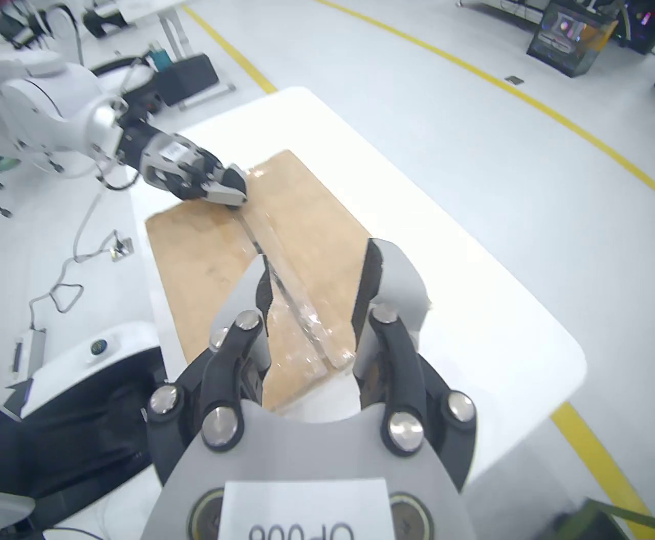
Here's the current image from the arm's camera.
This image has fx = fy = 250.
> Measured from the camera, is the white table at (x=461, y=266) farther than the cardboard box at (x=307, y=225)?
yes
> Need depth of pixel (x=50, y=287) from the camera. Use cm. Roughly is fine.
roughly 116 cm
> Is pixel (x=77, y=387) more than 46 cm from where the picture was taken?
yes
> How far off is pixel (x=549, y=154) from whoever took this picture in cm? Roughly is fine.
roughly 139 cm
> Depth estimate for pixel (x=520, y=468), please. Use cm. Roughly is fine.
roughly 74 cm
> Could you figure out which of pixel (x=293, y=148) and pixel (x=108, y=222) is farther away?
pixel (x=108, y=222)
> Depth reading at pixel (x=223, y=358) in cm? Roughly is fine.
roughly 7 cm
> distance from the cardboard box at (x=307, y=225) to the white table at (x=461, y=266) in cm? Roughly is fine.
roughly 31 cm
